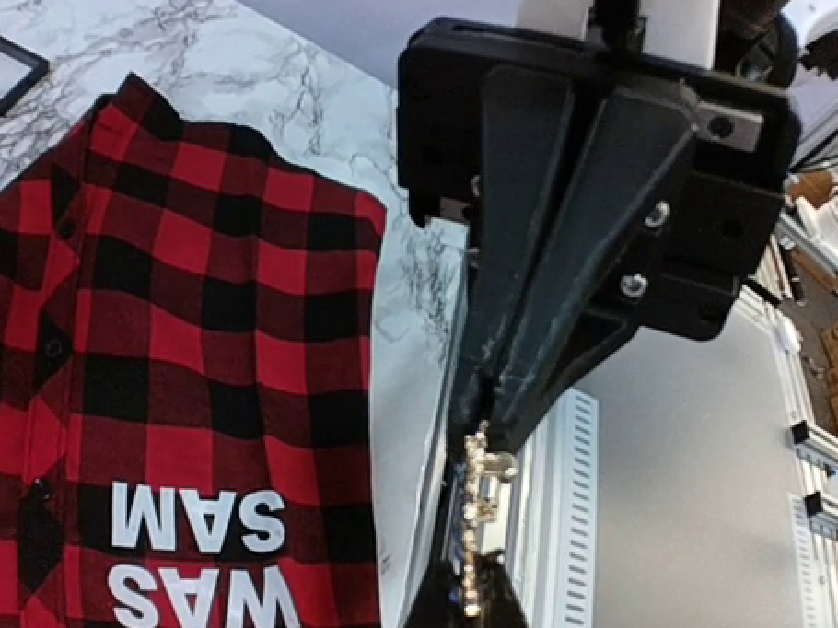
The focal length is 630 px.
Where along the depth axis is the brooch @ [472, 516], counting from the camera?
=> 8.3 cm
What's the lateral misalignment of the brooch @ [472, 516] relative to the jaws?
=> right 0.1 cm
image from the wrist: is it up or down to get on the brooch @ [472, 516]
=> up
